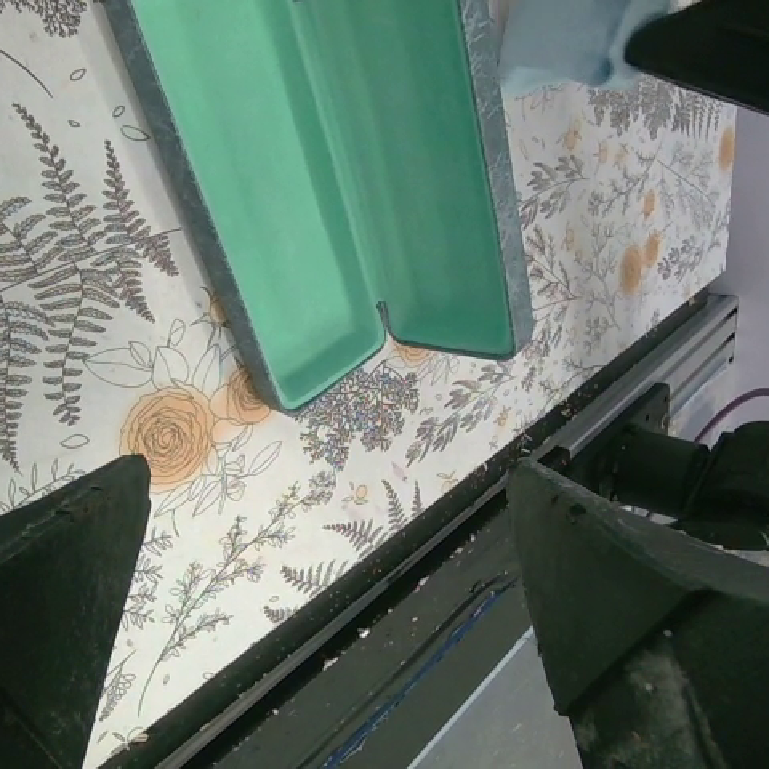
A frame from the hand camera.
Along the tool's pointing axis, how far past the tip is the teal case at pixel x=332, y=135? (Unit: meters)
0.158 m
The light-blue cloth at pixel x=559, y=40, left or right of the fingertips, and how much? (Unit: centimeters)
10.9 cm to the right
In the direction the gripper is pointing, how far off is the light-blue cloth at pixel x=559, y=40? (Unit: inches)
9.4 in
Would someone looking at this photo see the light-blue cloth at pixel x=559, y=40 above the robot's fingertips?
yes
